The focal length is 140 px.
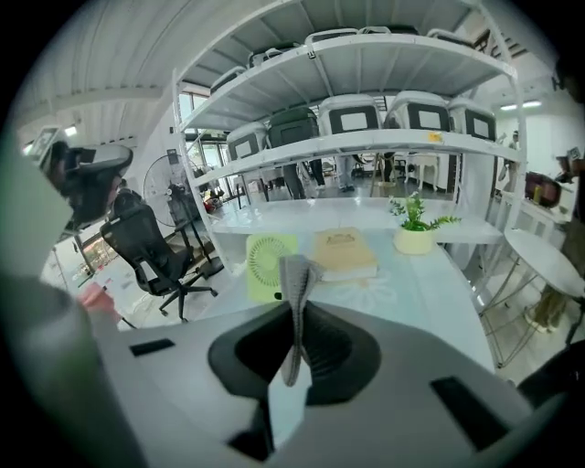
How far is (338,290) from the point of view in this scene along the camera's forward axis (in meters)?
0.307

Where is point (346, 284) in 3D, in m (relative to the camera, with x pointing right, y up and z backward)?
(0.122, -0.130, -0.315)

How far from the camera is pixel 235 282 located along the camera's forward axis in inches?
15.11

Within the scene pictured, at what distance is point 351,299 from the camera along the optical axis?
0.278 metres

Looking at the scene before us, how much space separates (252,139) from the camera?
28.65 inches

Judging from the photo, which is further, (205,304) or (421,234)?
(205,304)

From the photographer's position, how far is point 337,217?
29.33 inches

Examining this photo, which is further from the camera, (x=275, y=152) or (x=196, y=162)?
(x=196, y=162)

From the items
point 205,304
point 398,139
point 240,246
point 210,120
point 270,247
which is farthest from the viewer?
point 240,246

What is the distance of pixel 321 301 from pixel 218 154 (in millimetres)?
5842

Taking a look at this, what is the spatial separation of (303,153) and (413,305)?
60.7cm

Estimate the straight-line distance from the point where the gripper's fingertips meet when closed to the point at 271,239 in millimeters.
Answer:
215

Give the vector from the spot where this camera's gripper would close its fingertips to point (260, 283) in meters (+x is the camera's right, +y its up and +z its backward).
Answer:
(-0.079, -0.071, -0.204)

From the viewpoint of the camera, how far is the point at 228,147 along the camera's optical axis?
0.796 m

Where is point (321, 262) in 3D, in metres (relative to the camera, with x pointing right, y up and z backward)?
(0.063, -0.081, -0.348)

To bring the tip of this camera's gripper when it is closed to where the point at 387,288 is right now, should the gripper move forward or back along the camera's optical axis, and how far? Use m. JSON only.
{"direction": "forward", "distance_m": 0.170}

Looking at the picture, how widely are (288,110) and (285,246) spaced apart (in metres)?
1.198

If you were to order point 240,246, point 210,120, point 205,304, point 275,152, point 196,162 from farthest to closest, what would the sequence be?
1. point 196,162
2. point 240,246
3. point 205,304
4. point 210,120
5. point 275,152

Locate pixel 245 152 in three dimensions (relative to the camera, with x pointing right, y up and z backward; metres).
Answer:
(-0.330, 0.509, -0.780)

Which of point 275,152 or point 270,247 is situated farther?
point 275,152

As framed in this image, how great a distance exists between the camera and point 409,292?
9.81 inches

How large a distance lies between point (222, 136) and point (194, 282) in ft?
17.672

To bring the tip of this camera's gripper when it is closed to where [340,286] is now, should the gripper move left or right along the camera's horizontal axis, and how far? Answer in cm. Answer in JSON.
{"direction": "right", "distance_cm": 11.3}

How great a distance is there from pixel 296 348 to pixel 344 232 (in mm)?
416

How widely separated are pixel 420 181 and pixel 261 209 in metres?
3.432

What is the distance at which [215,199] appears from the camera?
3878mm

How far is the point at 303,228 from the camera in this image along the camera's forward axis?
687 mm
